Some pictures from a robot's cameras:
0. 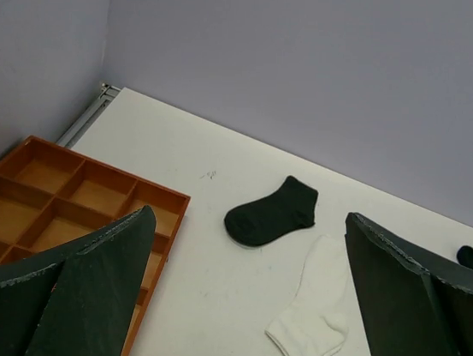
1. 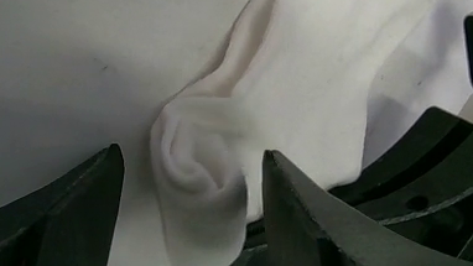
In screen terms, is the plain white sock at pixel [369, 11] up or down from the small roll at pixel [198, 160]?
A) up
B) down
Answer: A
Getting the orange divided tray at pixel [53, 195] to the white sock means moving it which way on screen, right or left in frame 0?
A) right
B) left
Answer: A
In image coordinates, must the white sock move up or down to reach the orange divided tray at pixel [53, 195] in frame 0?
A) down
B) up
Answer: B
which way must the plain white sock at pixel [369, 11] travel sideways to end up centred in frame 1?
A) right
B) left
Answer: B
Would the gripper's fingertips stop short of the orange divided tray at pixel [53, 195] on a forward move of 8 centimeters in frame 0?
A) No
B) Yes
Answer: B
